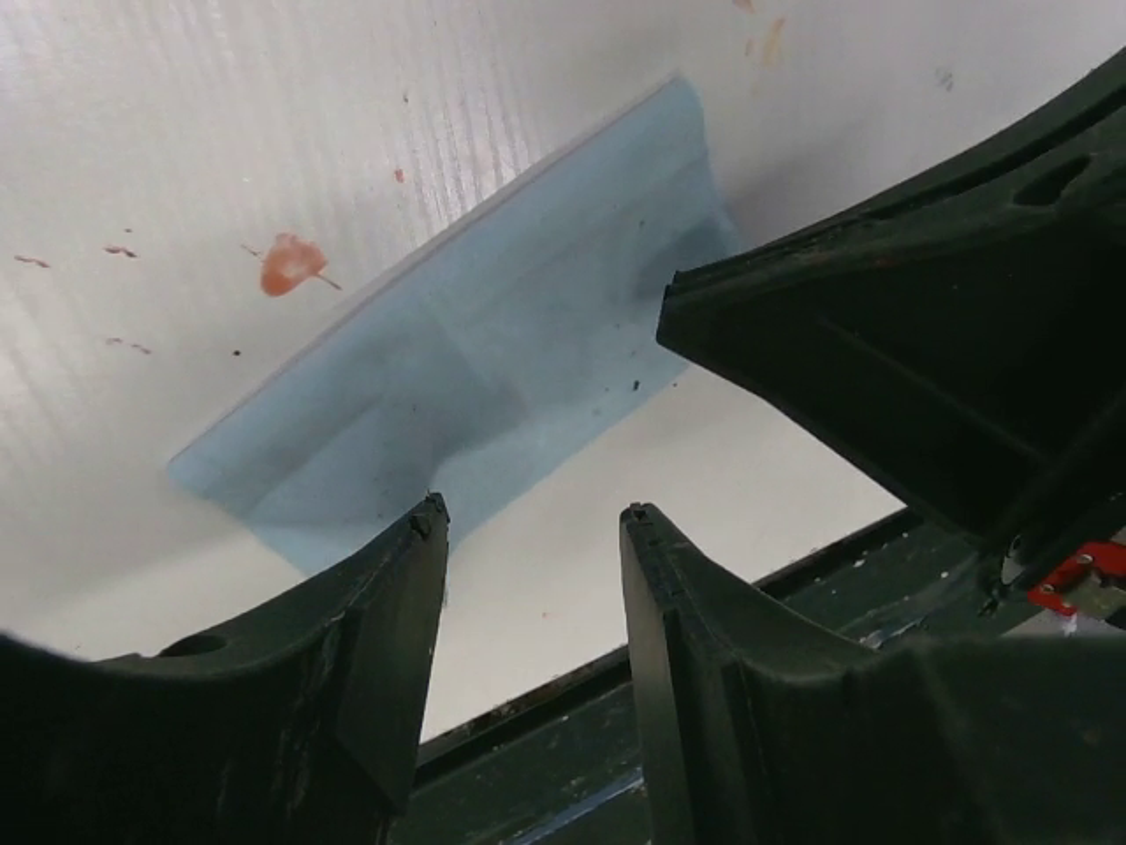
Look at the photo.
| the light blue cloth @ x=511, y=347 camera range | 16.3cm |
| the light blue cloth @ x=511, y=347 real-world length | 13.5cm |
